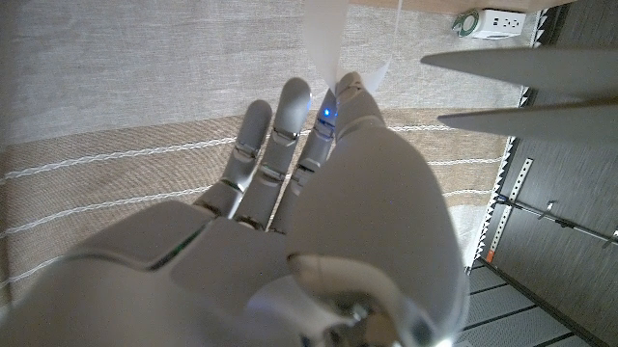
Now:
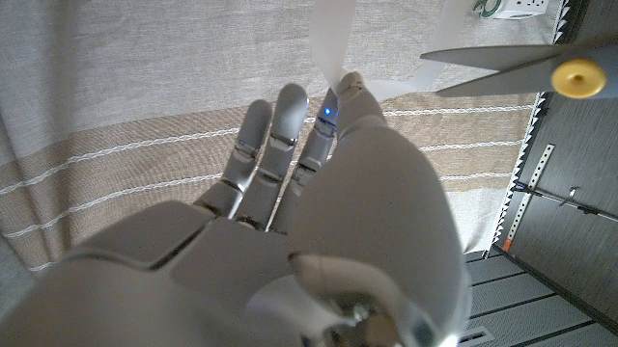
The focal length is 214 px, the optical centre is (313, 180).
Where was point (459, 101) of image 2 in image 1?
[439, 118]
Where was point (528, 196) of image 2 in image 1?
[509, 208]
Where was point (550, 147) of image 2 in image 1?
[529, 162]
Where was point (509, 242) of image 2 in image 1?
[492, 253]
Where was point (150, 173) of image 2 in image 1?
[106, 189]
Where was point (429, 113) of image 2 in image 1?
[409, 129]
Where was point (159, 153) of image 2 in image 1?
[117, 168]
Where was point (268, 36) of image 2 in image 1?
[240, 46]
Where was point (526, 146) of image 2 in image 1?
[506, 162]
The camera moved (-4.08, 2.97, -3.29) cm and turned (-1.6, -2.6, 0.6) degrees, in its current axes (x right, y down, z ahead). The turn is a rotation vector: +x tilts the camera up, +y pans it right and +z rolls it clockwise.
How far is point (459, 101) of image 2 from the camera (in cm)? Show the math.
In image 1: (439, 118)
Lens distortion: small
Corrected for the turn = (439, 118) rotated by (1.6, 2.6, -0.6) degrees = (453, 108)
Disparity in y = 108 - 101 = 7 px, too small to triangulate
Estimated depth ≈ 68.0 cm
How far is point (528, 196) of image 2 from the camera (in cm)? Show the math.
In image 1: (509, 208)
Lens distortion: small
Corrected for the turn = (509, 208) rotated by (1.6, 2.6, -0.6) degrees = (527, 201)
Disparity in y = 201 - 196 = 5 px, too small to triangulate
Estimated depth ≈ 170.1 cm
